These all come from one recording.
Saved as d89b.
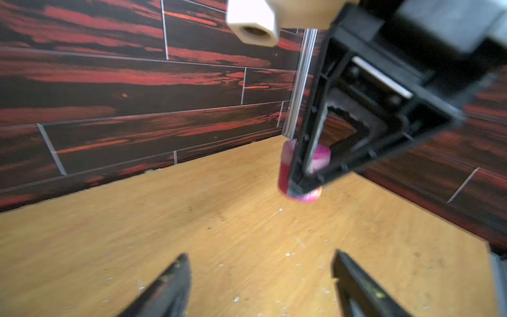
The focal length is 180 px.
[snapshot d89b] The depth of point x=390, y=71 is 2.8 in.
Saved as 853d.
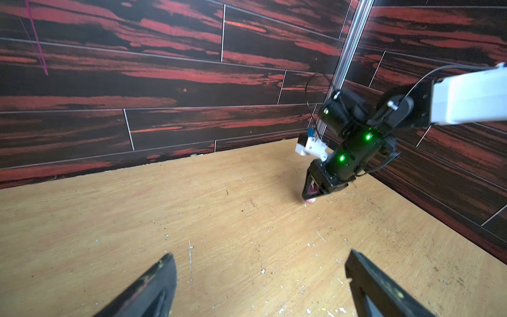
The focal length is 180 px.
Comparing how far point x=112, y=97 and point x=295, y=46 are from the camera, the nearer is point x=112, y=97.
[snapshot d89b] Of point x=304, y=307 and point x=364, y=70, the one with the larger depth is point x=304, y=307.
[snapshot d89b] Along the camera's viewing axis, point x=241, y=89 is 22.4 in out.
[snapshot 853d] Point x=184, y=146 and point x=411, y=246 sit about 25.5 in from each other.
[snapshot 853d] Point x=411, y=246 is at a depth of 17.0 in.
